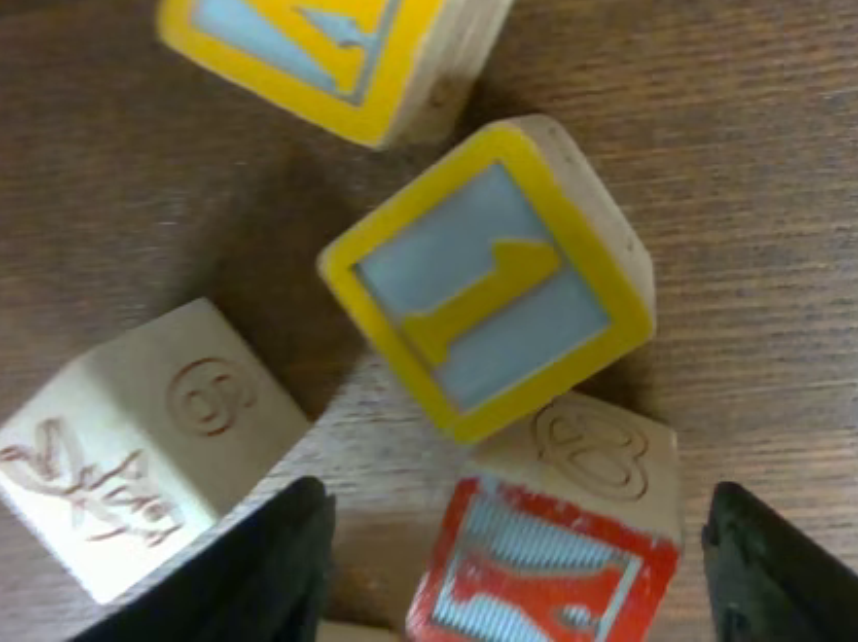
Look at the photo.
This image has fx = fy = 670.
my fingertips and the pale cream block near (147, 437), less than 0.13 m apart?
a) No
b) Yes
b
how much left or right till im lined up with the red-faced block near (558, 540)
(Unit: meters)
Right by 0.006 m
